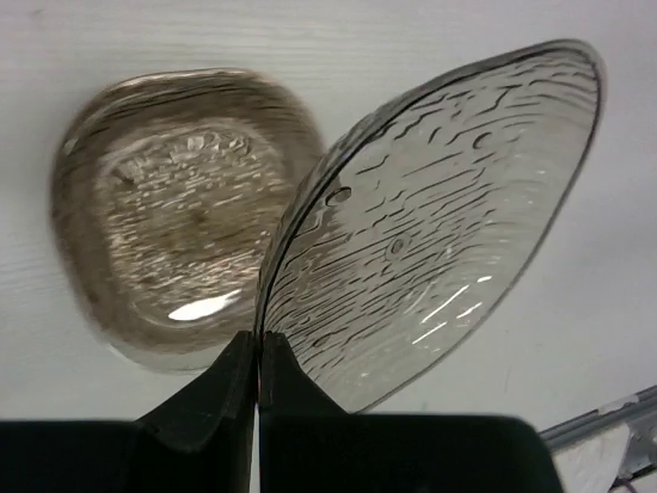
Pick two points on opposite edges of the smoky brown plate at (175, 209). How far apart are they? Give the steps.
Real span ≈ 16.2 cm
Edges: (110, 342), (224, 69)
Span in the image = √((224 - 110)² + (342 - 69)²) = 296 px
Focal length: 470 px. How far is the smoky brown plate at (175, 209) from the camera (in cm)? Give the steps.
Depth = focal length × real span / span in the image = 470 × 16.2 / 296 = 25.7 cm
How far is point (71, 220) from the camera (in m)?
0.23
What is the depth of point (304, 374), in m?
0.10
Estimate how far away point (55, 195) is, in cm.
22.0
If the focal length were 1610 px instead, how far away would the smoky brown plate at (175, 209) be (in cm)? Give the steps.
Depth = focal length × real span / span in the image = 1610 × 16.2 / 296 = 88.1 cm
